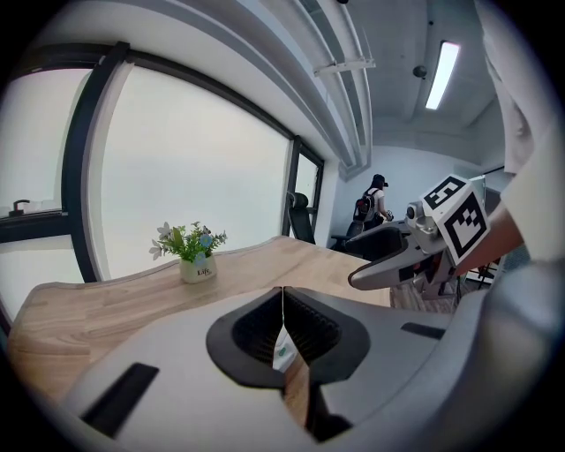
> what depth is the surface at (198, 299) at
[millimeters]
303mm.
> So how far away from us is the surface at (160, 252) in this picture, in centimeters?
32.0cm.
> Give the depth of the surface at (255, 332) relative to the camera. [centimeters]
6.7cm.
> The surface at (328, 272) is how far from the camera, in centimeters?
55.0cm.
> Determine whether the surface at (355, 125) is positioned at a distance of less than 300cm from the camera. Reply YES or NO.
YES.
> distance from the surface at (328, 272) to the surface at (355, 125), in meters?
1.691m.
